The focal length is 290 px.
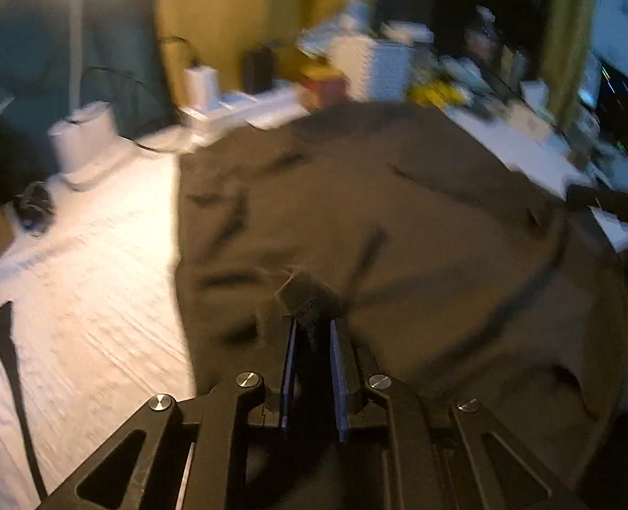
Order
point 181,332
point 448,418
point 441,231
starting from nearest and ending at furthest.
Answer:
point 448,418 → point 181,332 → point 441,231

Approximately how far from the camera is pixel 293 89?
1.232 ft

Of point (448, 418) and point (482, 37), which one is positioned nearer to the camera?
point (448, 418)

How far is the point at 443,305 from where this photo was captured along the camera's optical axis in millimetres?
185

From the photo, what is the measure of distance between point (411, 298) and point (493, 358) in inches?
2.98

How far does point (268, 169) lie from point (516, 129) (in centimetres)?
48.3

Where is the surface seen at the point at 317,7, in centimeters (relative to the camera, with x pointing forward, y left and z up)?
(31.6, -0.5, 38.1)

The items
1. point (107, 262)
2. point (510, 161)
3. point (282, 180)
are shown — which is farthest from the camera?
point (510, 161)

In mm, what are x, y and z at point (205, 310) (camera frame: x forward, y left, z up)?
(163, 66, -34)

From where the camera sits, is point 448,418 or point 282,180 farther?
point 282,180

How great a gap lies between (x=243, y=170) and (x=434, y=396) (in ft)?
0.804

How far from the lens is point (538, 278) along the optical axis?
0.196 meters

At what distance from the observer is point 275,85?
0.356 meters

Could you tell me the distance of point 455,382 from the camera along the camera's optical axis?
0.147 m

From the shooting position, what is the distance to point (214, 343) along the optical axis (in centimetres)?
14.9

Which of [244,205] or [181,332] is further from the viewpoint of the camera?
[244,205]

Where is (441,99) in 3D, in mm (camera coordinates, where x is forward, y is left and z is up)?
(389, -212, 258)

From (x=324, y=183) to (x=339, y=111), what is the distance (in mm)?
127

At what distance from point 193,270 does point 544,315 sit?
10.98 inches

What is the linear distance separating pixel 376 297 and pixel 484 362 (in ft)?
0.294

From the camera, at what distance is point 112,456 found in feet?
0.142

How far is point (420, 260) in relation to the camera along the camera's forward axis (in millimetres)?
210

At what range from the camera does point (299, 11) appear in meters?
0.329
